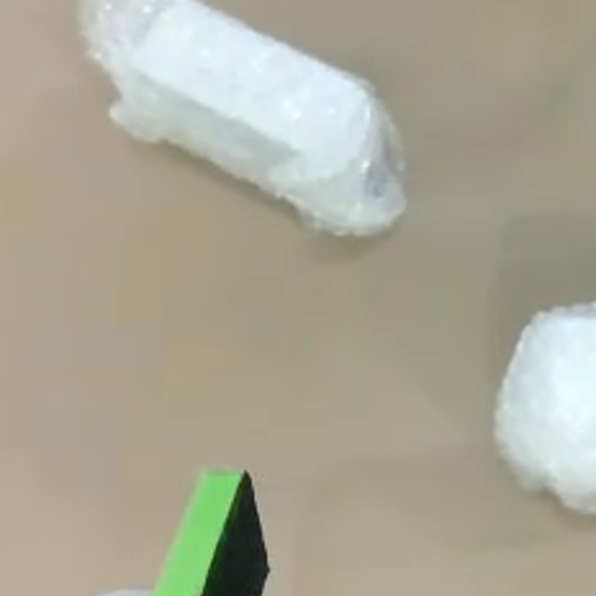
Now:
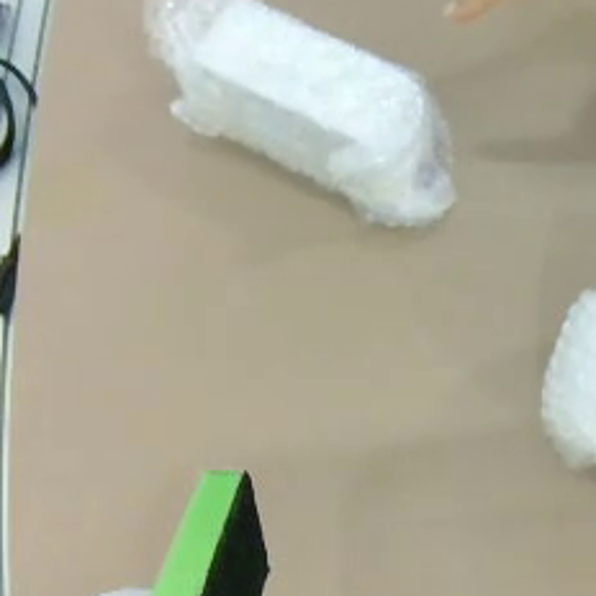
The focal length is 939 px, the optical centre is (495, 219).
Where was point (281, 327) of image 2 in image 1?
[227, 342]
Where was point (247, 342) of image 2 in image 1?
[193, 358]
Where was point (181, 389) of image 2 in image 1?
[126, 406]
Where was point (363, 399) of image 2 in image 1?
[312, 417]
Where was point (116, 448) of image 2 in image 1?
[63, 468]
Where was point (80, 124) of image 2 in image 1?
[21, 127]
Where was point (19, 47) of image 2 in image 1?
out of view
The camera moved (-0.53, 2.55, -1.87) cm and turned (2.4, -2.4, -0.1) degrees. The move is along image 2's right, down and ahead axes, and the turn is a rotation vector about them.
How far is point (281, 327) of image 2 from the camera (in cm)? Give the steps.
Same point in image 1: (227, 342)
Lens distortion: too large to triangulate
Estimated depth ~ 50.2 cm
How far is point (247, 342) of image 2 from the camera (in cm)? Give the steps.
Same point in image 1: (193, 358)
Lens distortion: too large to triangulate
Estimated depth ~ 49.8 cm
